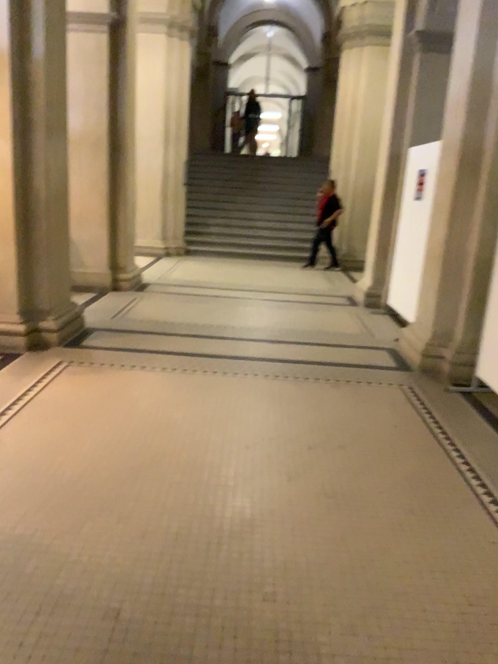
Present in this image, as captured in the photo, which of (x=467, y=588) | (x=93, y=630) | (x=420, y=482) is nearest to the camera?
(x=93, y=630)

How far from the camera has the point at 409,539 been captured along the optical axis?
7.82ft

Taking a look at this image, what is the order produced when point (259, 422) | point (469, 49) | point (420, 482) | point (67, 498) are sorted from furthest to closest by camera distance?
point (469, 49) → point (259, 422) → point (420, 482) → point (67, 498)

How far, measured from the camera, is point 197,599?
1.95m

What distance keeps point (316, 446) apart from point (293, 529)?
837mm

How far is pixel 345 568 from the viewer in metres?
2.18

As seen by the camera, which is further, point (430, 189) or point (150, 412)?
point (430, 189)

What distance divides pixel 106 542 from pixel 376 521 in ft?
3.86

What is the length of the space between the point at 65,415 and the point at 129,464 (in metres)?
0.75

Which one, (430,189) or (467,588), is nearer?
(467,588)

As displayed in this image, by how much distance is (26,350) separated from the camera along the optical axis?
451 cm

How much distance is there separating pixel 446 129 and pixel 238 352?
2426 mm

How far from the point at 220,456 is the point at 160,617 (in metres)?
1.19

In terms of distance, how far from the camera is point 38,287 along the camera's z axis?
15.1 ft

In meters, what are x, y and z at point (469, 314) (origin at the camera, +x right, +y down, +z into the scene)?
(1.82, -0.09, 4.57)

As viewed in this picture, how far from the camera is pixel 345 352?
500cm

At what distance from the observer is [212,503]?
2562 millimetres

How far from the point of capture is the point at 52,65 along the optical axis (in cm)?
435

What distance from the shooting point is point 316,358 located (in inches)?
190

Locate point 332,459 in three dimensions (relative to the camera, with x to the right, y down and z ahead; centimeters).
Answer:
(46, 74, 306)

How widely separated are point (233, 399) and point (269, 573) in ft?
5.91

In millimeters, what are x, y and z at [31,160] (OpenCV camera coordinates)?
(-1710, -1292, 4391)

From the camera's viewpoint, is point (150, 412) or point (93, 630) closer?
point (93, 630)
